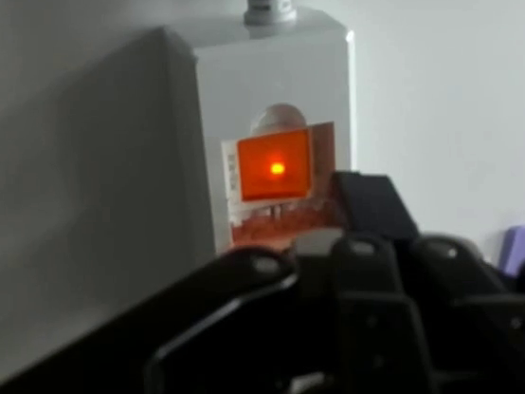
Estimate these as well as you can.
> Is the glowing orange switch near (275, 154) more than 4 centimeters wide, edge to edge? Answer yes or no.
no
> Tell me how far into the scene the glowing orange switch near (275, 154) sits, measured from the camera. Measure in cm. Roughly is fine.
20 centimeters
